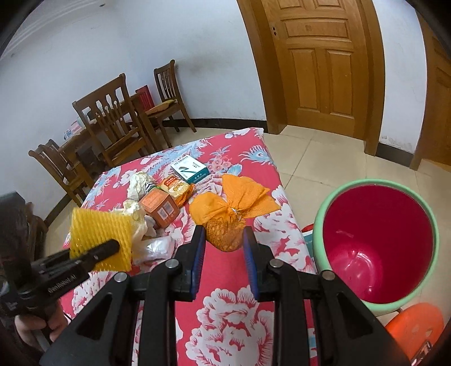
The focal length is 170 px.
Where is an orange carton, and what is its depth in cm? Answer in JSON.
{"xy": [159, 207], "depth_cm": 25.4}
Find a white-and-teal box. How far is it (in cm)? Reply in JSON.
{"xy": [190, 169], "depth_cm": 34.7}
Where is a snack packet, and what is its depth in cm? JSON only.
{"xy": [175, 186], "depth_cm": 31.5}
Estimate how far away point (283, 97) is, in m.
1.353
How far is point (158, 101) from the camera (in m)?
2.066
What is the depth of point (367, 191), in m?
0.254
